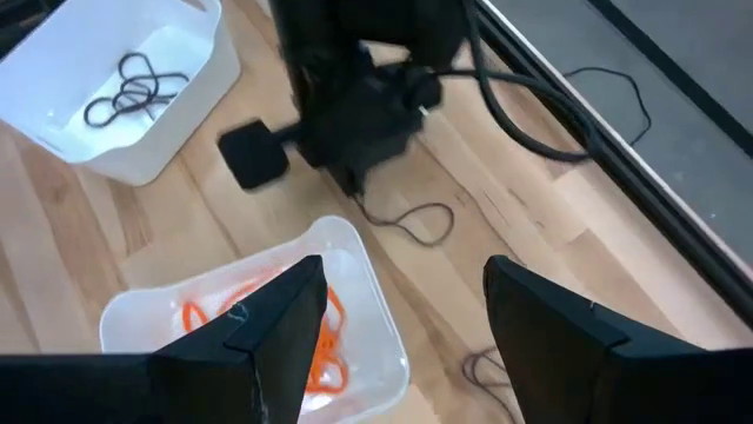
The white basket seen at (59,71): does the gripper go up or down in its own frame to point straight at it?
up
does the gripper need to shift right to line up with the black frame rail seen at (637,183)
Yes.
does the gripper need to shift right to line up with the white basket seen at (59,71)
No.
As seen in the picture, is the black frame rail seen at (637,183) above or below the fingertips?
Above.
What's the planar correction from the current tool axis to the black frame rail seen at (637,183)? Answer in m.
right 0.24 and down 0.05
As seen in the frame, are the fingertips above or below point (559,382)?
Above.
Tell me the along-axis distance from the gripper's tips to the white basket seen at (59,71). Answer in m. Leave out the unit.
0.30
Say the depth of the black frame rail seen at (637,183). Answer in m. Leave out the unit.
0.36
